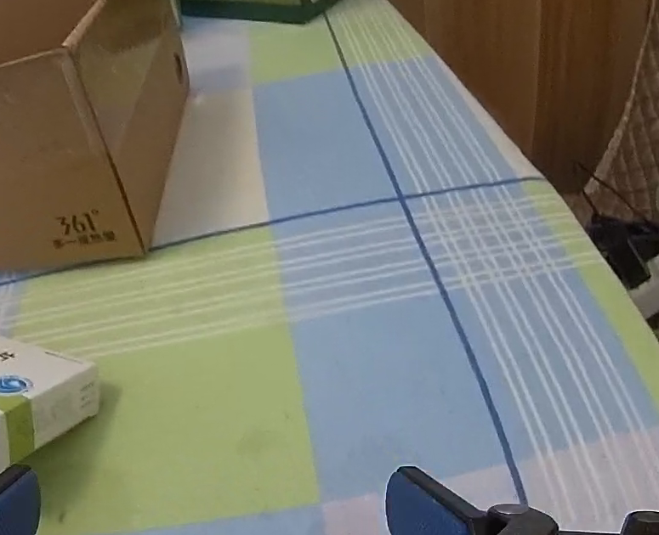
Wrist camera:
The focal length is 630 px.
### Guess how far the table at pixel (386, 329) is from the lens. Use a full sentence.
The distance between the camera and the table at pixel (386, 329) comes out to 286 millimetres.

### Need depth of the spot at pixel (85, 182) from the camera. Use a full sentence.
The spot at pixel (85, 182) lies at roughly 299 millimetres from the camera.

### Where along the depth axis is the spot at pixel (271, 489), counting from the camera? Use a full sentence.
The spot at pixel (271, 489) has a depth from the camera of 229 millimetres.

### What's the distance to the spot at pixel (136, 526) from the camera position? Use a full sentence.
The scene depth at the spot at pixel (136, 526) is 219 millimetres.

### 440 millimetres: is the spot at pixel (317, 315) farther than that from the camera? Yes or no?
No.

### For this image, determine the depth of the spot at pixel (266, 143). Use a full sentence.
From the viewpoint of this photo, the spot at pixel (266, 143) is 411 millimetres away.

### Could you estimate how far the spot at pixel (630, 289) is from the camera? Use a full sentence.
Looking through the camera, the spot at pixel (630, 289) is about 660 millimetres away.

